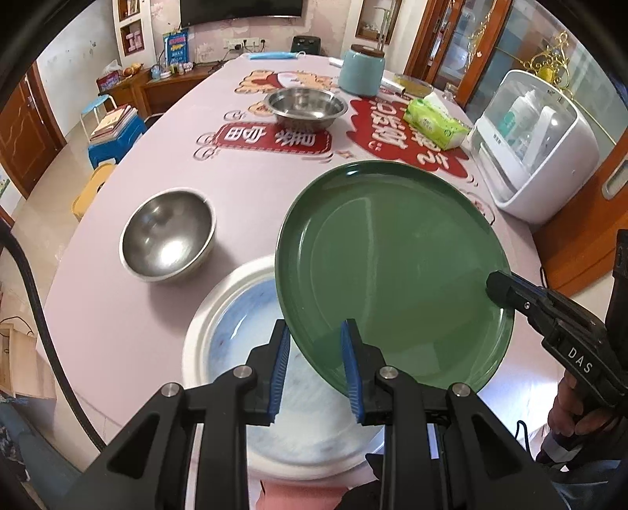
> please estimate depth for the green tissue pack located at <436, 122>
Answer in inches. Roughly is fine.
16in
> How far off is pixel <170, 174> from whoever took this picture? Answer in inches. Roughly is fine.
12in
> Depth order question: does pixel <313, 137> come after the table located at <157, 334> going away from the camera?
yep
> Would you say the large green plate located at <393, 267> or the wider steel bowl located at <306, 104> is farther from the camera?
the wider steel bowl
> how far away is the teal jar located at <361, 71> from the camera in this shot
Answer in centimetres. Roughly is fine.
44cm
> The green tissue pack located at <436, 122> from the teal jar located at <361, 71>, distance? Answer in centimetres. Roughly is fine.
22cm
